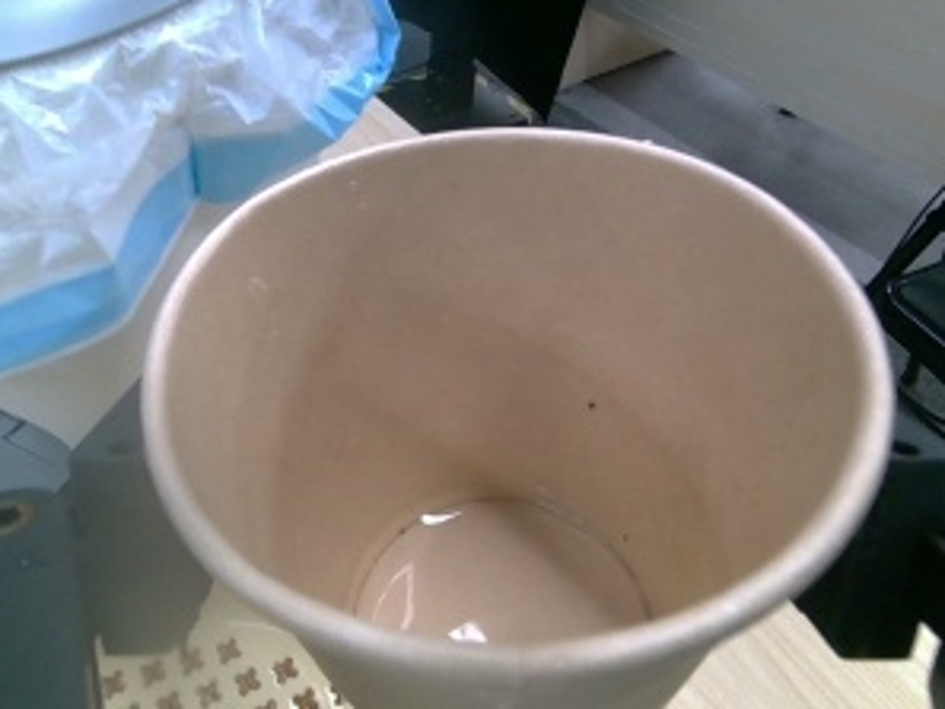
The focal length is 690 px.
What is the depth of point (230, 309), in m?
0.085
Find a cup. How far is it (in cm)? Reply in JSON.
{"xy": [504, 408], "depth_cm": 13.3}
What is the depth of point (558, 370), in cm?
12.2
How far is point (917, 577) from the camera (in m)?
0.073
